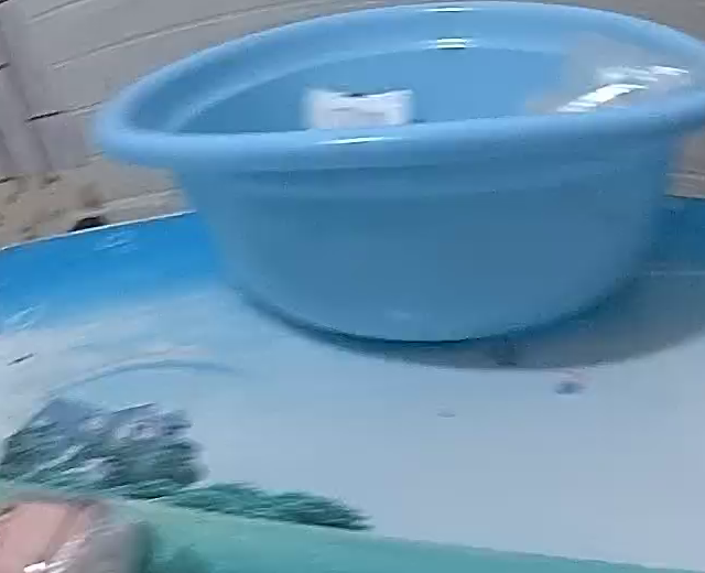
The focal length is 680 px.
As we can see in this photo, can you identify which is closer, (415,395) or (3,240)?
(415,395)

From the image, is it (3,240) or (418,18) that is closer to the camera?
(418,18)

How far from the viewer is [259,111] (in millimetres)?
355

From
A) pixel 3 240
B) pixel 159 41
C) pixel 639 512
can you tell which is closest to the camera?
pixel 639 512

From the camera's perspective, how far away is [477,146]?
0.161 m

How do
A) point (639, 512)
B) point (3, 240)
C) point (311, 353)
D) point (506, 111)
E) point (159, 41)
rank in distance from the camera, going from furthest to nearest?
point (3, 240), point (159, 41), point (506, 111), point (311, 353), point (639, 512)

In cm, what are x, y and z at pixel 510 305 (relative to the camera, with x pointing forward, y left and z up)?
(22.5, -5.3, -0.5)

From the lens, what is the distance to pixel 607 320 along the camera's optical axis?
254 mm

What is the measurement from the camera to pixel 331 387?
239 mm

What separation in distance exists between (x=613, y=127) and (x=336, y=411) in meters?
0.129

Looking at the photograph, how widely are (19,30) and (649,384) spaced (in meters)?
0.920

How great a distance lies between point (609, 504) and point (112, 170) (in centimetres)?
90.5

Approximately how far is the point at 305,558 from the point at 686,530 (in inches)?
4.32

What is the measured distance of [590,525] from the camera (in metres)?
0.171

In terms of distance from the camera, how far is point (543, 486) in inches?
7.31

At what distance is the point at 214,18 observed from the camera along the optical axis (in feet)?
2.570

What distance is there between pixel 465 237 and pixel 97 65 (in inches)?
31.41

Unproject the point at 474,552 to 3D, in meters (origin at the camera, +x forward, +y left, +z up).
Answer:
(0.168, -0.034, -0.069)

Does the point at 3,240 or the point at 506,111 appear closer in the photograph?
the point at 506,111

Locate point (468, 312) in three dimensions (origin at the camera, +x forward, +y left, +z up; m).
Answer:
(0.225, -0.039, -0.008)

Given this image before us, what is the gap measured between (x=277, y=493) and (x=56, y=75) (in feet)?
2.807

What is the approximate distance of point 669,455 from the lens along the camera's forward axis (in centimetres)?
18.9

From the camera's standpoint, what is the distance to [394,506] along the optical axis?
0.611 ft
